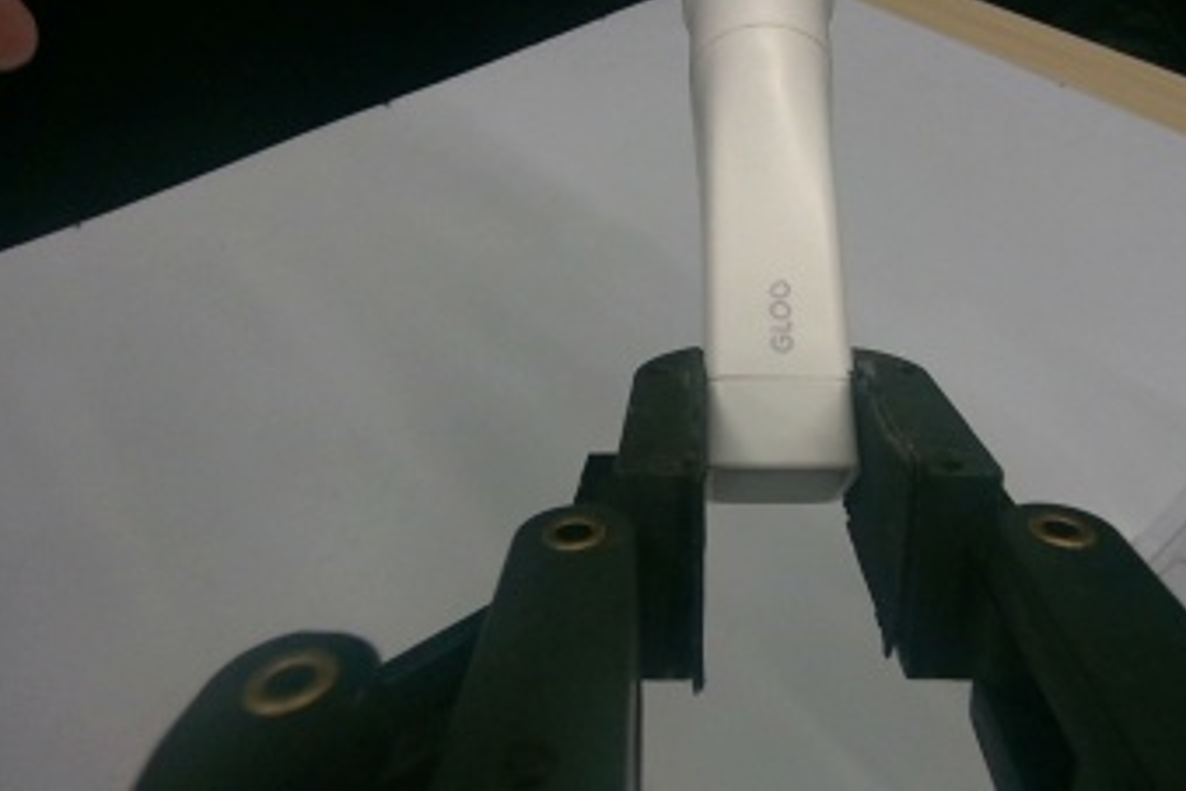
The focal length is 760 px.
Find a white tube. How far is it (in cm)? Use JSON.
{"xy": [771, 229], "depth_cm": 9.2}
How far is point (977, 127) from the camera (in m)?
0.339
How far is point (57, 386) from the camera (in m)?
0.233
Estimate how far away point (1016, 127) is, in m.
0.339
